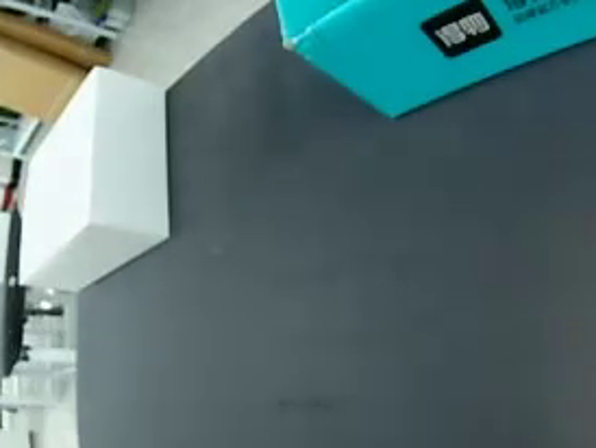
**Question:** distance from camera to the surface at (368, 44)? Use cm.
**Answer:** 35.9 cm

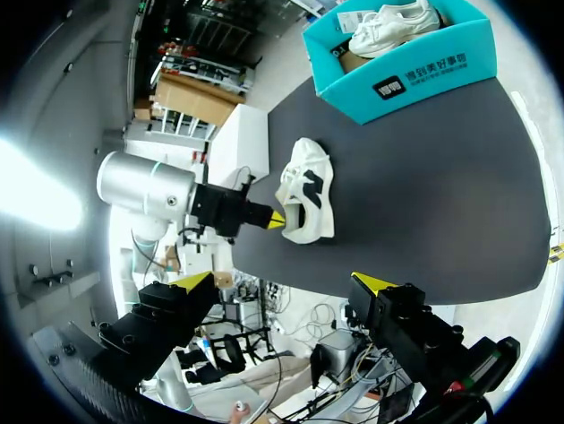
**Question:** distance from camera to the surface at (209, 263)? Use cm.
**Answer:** 367.7 cm

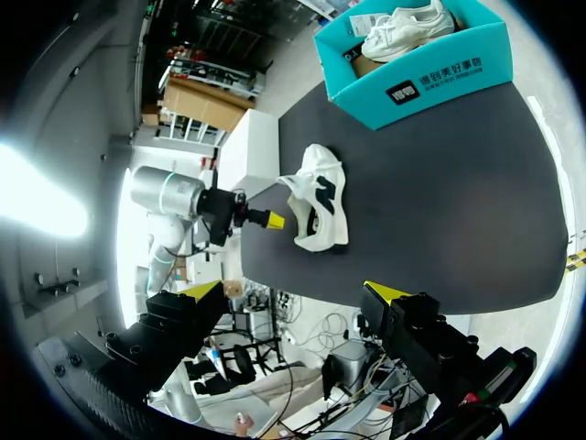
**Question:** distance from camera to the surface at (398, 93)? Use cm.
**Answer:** 26.8 cm

